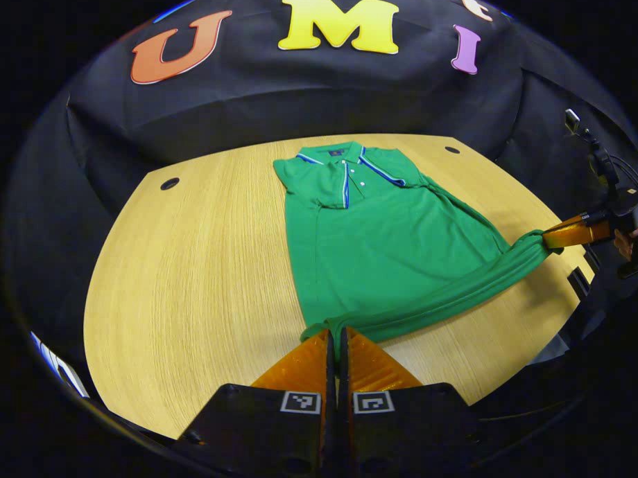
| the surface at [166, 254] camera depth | 288 mm |
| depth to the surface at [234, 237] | 308 mm |
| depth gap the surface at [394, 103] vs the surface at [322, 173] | 112 mm |
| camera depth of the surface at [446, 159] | 513 mm |
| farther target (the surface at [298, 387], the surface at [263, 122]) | the surface at [263, 122] |
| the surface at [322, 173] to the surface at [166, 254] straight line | 330 mm |
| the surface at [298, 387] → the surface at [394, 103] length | 753 mm |
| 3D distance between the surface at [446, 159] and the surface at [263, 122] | 522 mm |
